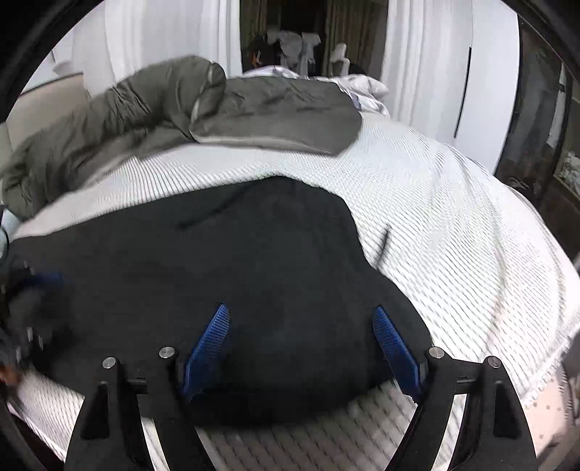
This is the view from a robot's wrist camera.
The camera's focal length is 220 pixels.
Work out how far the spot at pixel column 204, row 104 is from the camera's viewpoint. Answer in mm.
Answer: Around 572 mm.
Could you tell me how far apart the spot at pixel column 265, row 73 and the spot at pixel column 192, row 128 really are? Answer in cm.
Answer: Around 63.5 cm.
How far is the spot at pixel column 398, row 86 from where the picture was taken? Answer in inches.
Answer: Around 52.9 in.
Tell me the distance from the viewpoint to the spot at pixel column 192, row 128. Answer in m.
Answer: Around 0.566 m.
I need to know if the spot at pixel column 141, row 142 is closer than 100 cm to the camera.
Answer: Yes.
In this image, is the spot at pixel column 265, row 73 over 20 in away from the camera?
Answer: Yes.
